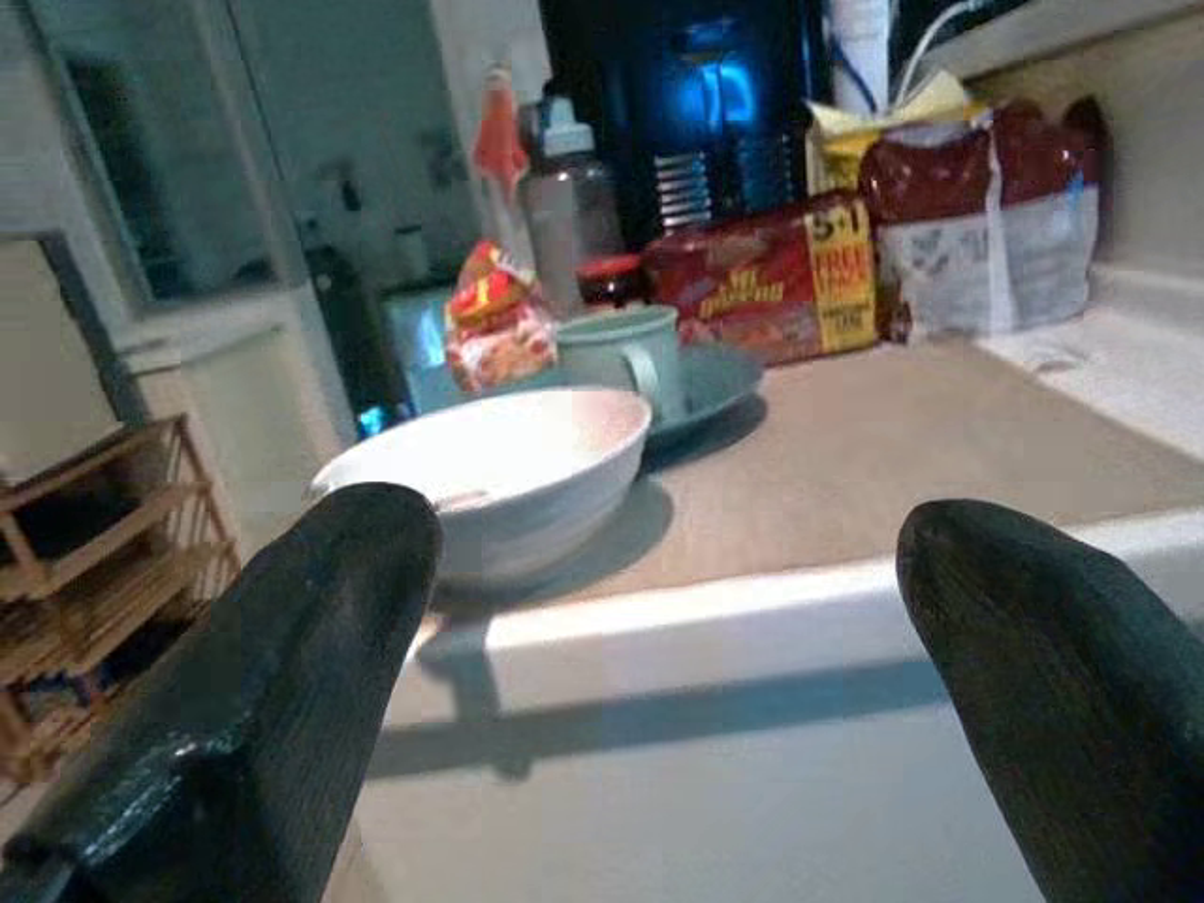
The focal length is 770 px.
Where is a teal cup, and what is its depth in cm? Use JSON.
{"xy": [625, 348], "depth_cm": 45.3}
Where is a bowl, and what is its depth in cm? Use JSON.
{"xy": [516, 497], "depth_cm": 29.6}
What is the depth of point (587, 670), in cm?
31.5
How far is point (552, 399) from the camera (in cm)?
42.4
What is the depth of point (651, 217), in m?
0.790
